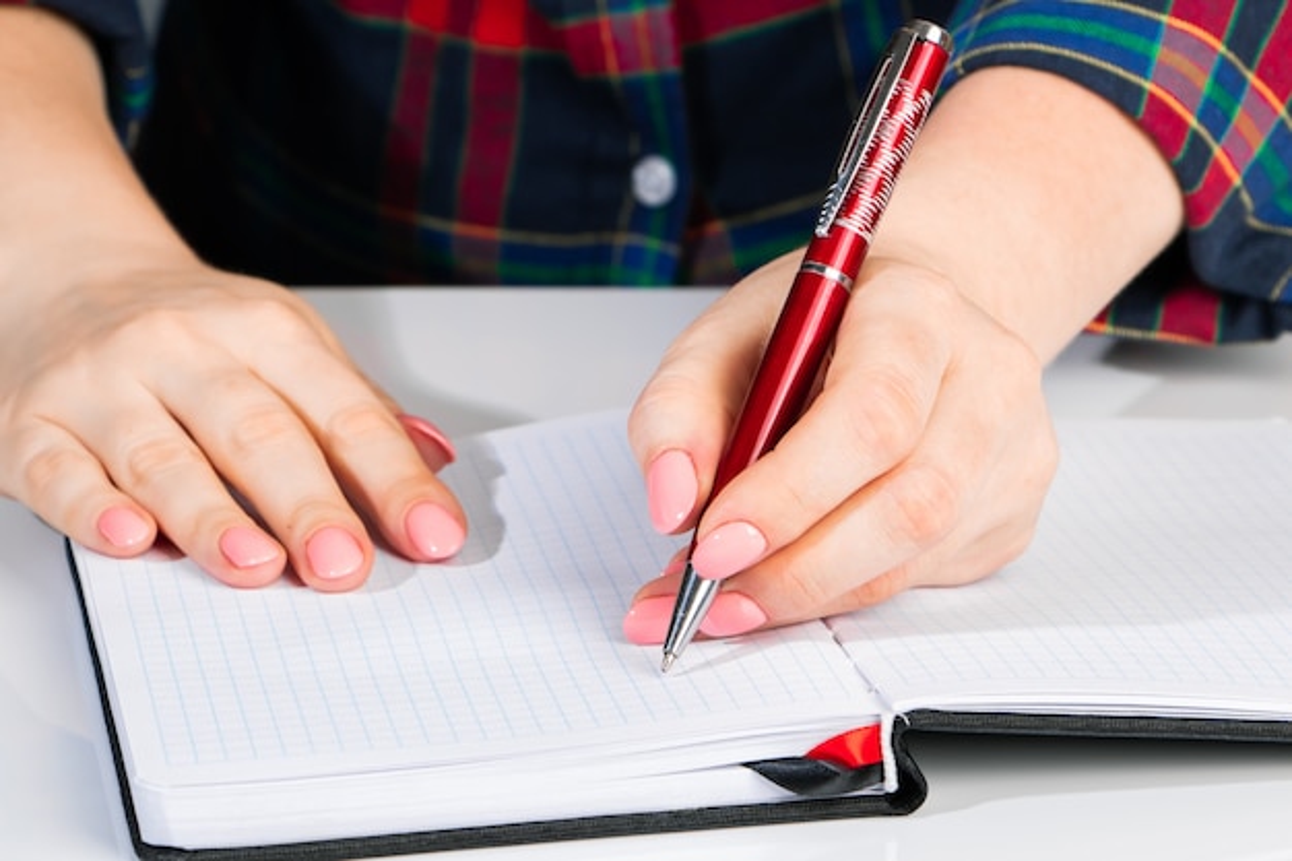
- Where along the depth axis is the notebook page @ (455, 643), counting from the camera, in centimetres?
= 55
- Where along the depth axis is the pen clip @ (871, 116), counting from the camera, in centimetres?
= 57
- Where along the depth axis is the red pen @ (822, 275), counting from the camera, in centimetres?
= 56
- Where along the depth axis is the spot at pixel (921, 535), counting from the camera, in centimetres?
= 55
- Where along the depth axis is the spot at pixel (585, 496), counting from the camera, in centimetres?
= 61
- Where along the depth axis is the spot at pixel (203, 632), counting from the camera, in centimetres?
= 55
